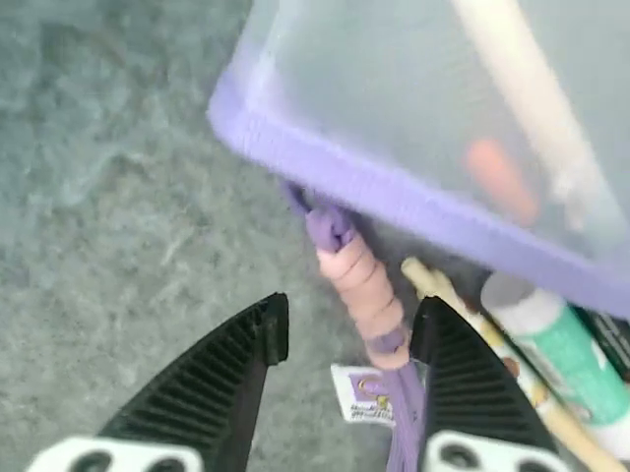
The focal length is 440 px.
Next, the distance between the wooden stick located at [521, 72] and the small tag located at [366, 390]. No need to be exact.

117 millimeters

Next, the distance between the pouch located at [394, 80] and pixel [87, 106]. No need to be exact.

84 millimeters

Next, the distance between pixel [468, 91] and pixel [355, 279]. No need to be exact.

61 millimeters

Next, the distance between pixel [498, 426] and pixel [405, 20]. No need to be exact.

96 millimeters

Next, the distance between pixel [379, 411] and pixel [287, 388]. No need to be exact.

36 millimeters

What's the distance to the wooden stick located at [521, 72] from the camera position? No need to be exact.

118 millimeters

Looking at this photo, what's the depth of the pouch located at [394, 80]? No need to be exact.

119 millimeters

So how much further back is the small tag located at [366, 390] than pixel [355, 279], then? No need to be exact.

33 millimeters

